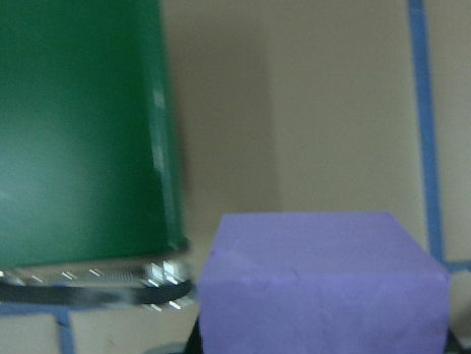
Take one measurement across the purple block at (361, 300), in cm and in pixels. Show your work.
Physical size: about 6.1 cm
Opposite edges: (199, 300), (449, 300)
Size in pixels = 449 - 199 = 250 px
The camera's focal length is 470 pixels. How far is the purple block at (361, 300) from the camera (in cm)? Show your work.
Distance = focal length * physical size / size in pixels = 470 * 6.1 / 250 = 11.5 cm
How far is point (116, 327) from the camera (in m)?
0.307
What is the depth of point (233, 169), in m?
0.297
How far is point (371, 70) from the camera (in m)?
0.290
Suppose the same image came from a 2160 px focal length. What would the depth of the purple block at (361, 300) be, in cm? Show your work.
Distance = focal length * physical size / size in pixels = 2160 * 6.1 / 250 = 52.7 cm
